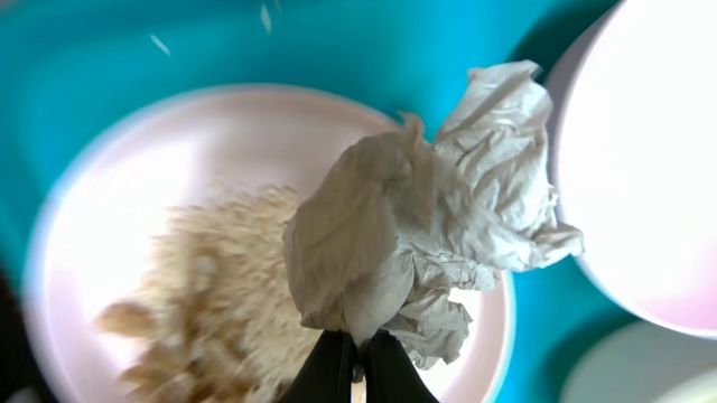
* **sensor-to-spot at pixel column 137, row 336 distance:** 16.0 cm
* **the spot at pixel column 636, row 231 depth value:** 14.8 cm
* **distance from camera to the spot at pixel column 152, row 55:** 13.6 cm
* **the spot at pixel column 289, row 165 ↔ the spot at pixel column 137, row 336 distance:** 10.4 cm
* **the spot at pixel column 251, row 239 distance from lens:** 14.9 cm
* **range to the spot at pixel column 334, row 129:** 13.8 cm
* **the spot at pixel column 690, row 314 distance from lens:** 11.7 cm
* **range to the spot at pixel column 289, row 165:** 14.4 cm
